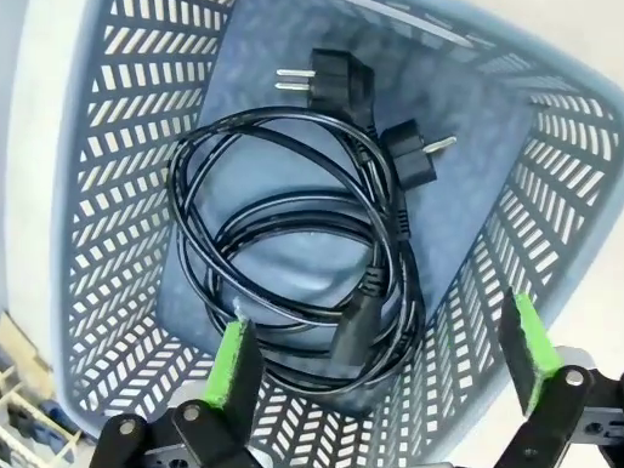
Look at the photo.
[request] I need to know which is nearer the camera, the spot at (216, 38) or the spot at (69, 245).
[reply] spot at (69, 245)
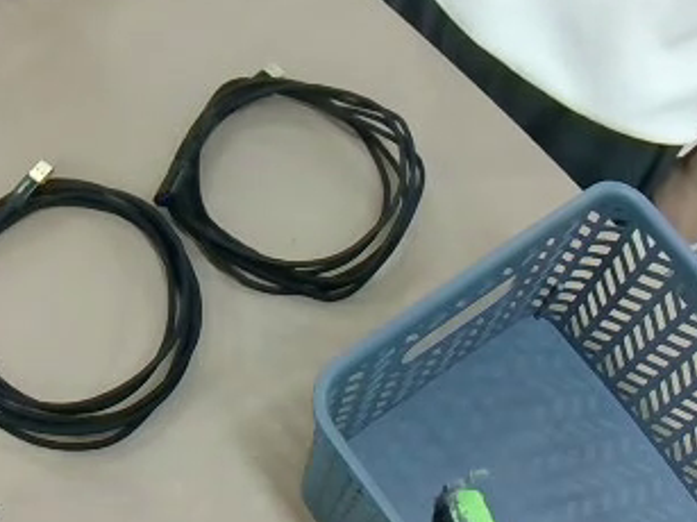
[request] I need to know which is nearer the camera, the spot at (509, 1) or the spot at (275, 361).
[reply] spot at (275, 361)
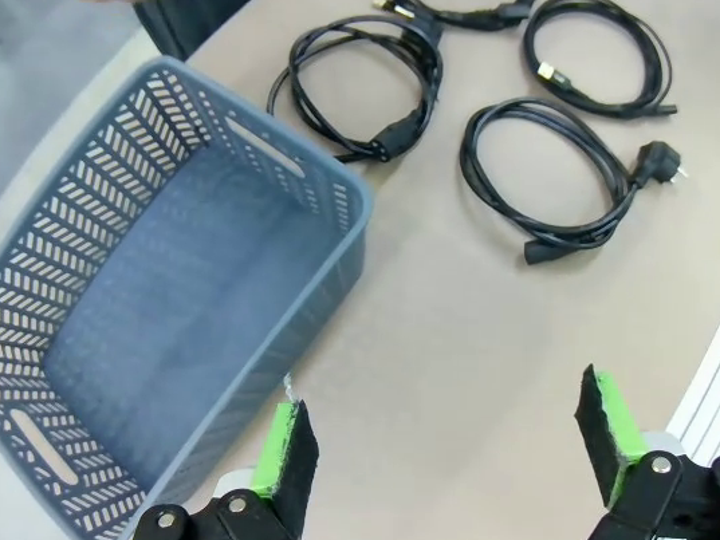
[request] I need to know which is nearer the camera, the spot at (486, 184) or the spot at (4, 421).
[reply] spot at (4, 421)
